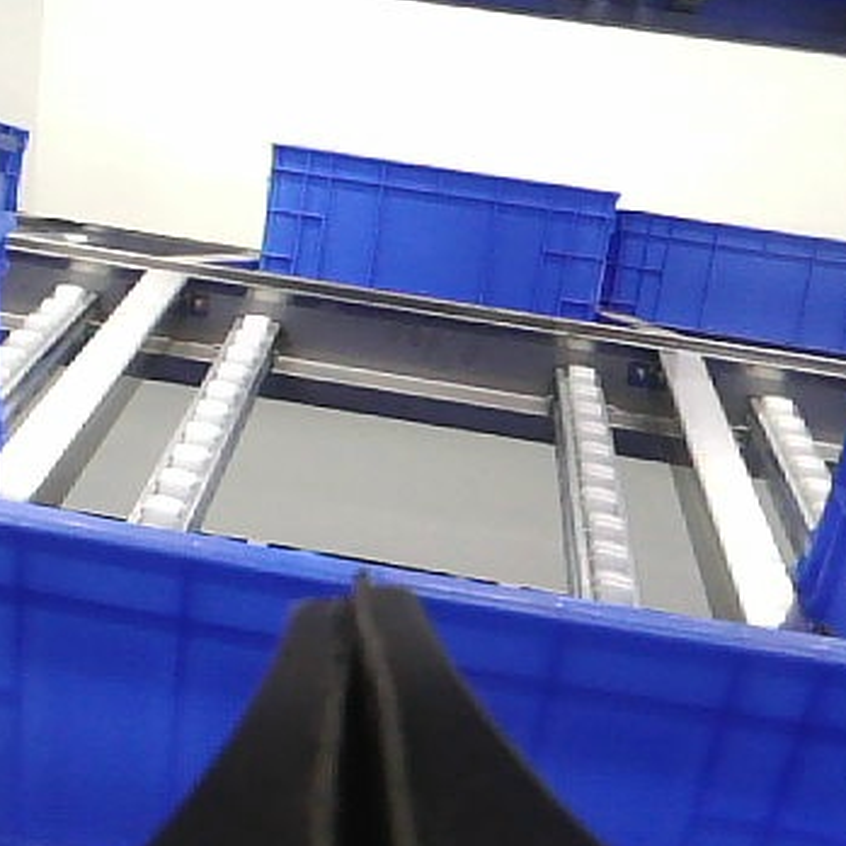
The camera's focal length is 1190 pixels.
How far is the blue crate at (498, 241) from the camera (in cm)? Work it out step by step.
Actual span ≈ 42.4 cm
Opposite edges: (268, 208), (604, 257)
Span in pixels = √((604 − 268)² + (257 − 208)²) = 340 px
Distance from the camera = focal length × actual span ÷ span in pixels = 1190 × 42.4 ÷ 340 = 148.4 cm
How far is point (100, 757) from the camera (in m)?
0.487
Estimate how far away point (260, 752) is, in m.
0.084
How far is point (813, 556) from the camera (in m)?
0.751
